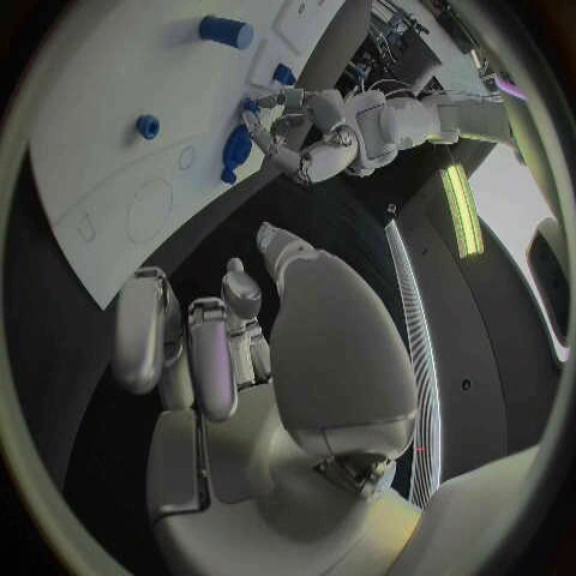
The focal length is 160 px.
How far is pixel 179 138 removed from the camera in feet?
0.363

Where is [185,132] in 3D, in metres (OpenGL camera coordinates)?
(-0.098, 0.123, -0.112)

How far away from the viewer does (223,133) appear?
0.546 feet

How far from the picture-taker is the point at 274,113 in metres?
0.242

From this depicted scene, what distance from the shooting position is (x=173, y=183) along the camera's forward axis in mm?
140

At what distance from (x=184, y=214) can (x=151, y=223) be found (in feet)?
0.197

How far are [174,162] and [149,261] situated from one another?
0.354 feet

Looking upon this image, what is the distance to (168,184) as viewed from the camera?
0.441 ft

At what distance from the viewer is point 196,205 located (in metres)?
0.212

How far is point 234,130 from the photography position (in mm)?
180

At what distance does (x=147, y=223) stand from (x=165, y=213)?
28mm

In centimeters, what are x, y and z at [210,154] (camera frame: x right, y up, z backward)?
(-9.6, 14.0, -17.0)

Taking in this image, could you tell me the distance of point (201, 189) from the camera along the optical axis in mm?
199

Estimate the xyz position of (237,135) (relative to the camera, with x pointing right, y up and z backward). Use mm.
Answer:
(-66, 172, -182)

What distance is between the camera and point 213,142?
0.159m
